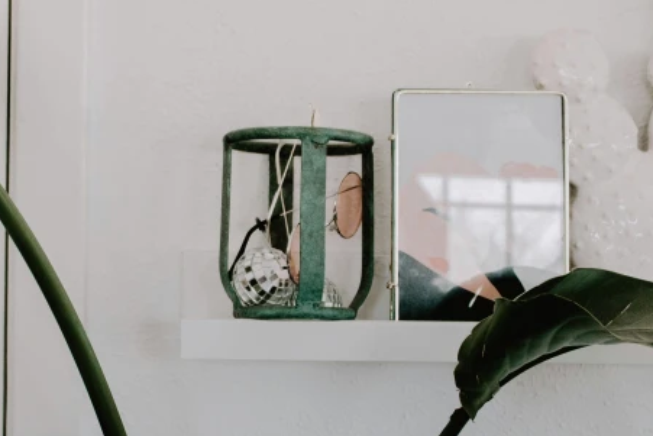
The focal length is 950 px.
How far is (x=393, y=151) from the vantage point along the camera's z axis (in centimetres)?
94

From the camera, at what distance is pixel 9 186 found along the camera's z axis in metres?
0.98

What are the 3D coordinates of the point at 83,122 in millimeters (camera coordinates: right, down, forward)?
(-258, -101, 989)

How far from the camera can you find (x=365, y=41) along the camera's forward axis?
103cm

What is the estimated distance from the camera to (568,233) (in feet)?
3.12

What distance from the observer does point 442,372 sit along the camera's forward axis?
3.38 ft

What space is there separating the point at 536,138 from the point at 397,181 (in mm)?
146

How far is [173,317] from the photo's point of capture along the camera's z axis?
1.01 meters

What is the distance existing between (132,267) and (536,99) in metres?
0.45

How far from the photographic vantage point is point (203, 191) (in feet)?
3.33

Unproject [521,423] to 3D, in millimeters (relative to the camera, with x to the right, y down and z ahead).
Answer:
(210, 222, 1045)

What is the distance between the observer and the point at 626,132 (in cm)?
97

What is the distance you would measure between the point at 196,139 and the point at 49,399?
1.03ft

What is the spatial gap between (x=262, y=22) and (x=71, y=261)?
33 cm

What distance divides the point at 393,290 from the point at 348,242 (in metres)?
0.11

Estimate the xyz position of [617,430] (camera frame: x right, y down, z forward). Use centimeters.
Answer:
(31, 23, 105)

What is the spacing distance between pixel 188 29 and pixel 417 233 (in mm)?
333

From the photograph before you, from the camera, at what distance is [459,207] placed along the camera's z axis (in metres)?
0.94
